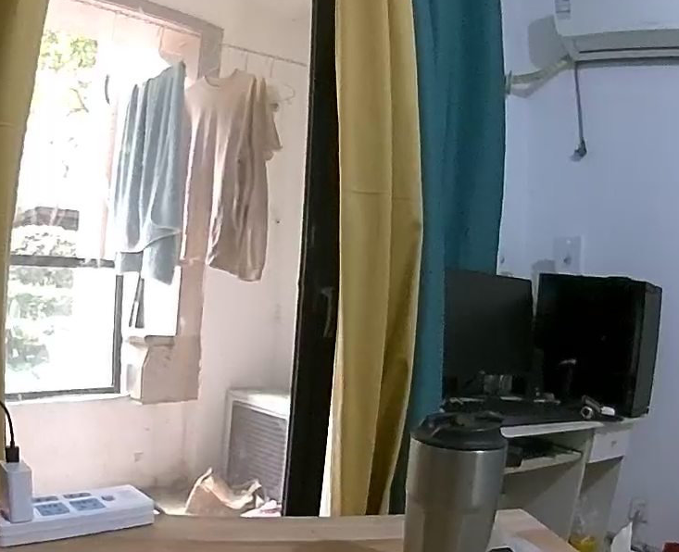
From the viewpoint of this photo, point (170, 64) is 1.63m away.
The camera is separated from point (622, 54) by 2.03m.
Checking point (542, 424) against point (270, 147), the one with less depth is point (542, 424).
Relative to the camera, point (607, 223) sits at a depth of 2.07m.
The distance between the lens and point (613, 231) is 2.04m.
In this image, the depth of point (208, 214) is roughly 1.99m.
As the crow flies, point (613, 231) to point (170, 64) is 1.67m.
